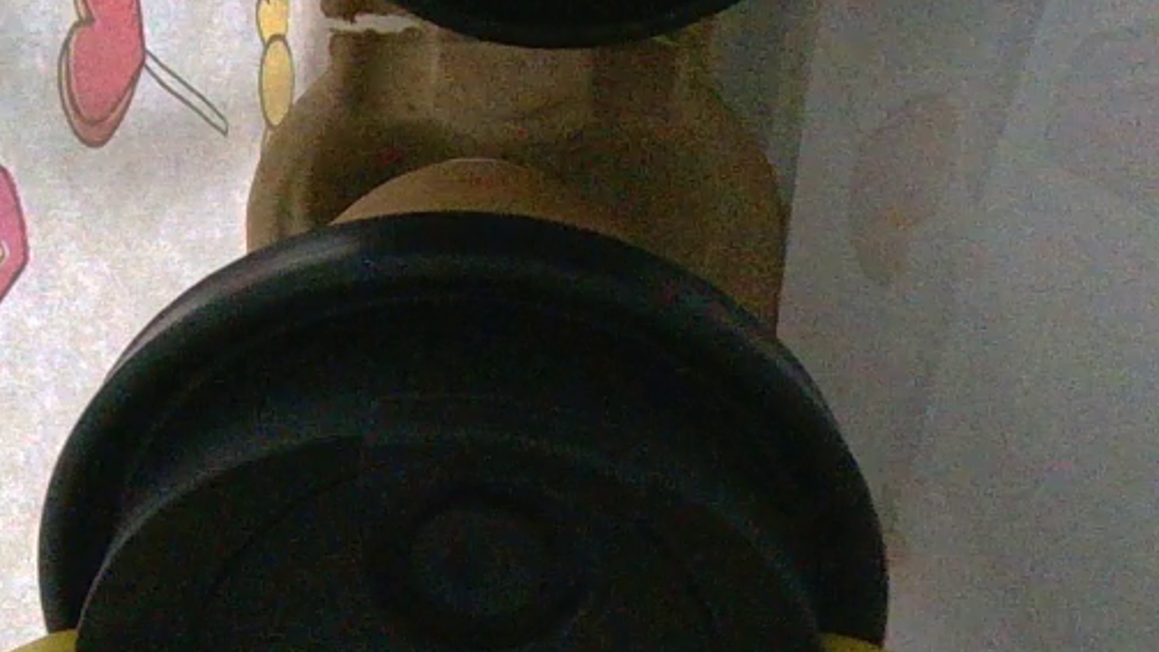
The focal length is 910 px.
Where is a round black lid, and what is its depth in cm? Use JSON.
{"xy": [457, 535], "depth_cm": 7.3}
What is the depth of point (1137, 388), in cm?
8.3
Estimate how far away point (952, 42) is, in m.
0.12
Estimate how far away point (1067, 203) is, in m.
0.09
